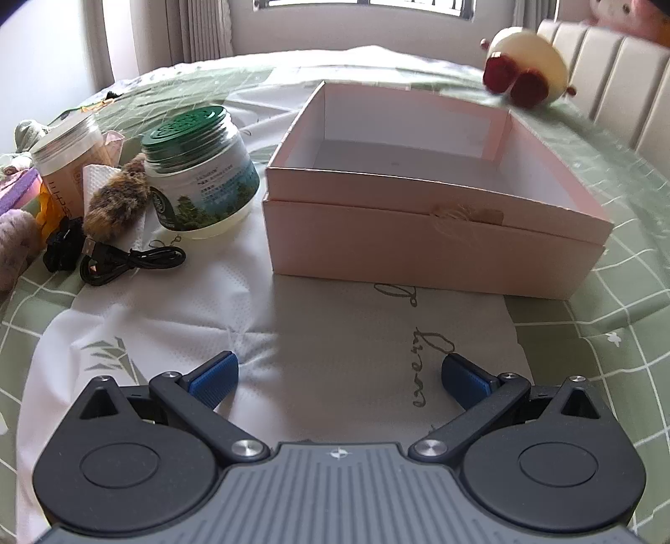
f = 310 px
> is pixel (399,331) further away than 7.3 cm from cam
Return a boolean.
True
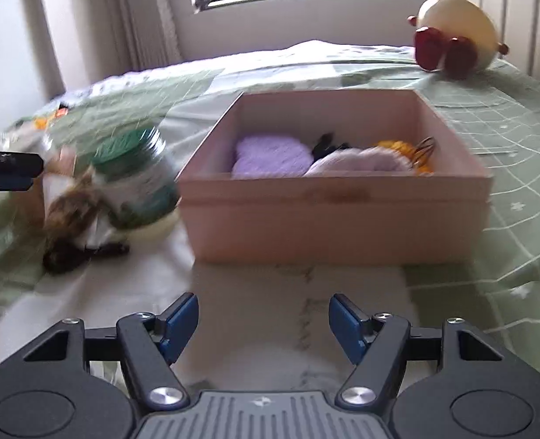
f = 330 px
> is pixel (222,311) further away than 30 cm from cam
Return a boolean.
False
